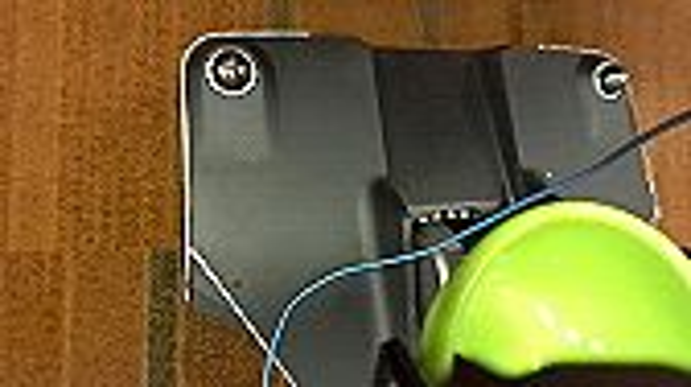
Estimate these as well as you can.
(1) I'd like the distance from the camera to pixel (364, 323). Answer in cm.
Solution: 38.8 centimetres.
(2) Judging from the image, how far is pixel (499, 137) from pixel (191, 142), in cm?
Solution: 39.6 centimetres.
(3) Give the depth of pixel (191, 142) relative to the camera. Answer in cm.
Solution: 39.9 centimetres.
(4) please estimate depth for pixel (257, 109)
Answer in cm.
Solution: 42.1 centimetres.
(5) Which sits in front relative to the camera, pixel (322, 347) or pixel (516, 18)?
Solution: Pixel (322, 347).
